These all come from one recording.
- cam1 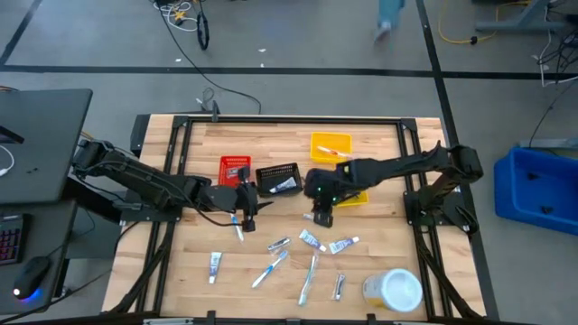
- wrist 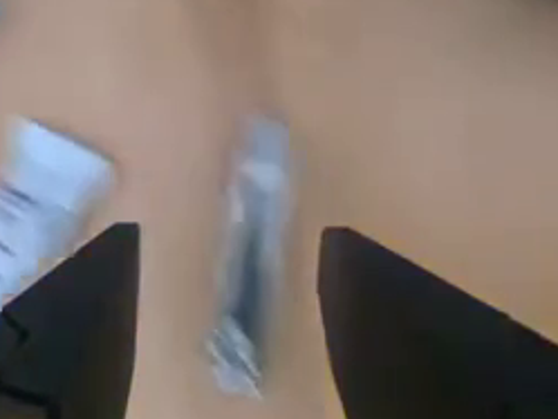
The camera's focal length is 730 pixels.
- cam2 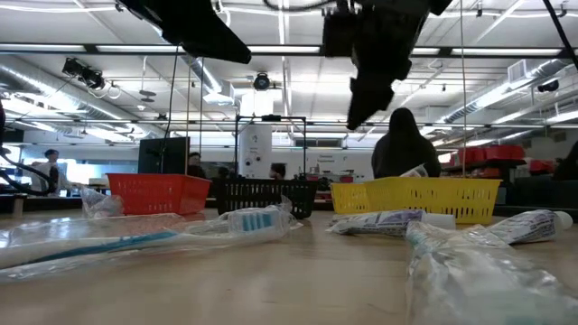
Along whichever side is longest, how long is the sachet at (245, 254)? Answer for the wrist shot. Approximately 8.3 cm.
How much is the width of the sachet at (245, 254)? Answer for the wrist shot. Approximately 1.8 cm.
